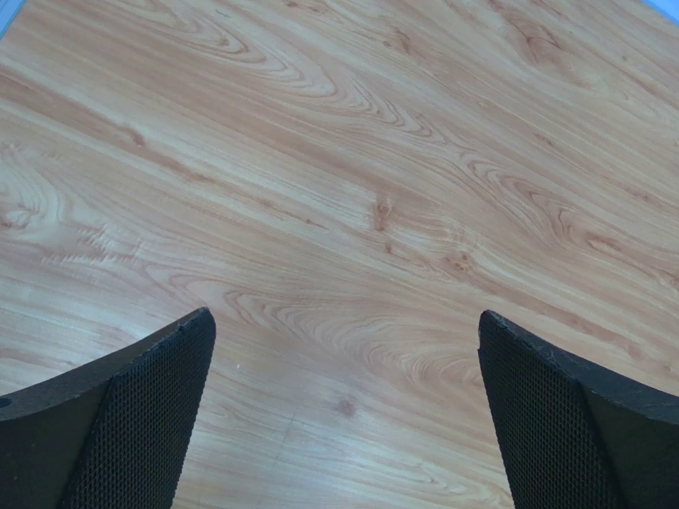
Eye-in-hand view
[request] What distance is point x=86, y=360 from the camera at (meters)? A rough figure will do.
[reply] Its depth is about 0.33m.
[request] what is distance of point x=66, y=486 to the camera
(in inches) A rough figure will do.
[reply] About 3in from the camera.
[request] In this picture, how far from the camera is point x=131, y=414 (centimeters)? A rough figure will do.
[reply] It's about 9cm away.
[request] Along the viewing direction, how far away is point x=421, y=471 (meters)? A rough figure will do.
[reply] 0.39m, roughly.
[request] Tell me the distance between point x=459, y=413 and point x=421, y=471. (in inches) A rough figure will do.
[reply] Straight line: 2in.
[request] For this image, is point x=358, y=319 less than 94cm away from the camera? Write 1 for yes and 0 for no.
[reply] 1
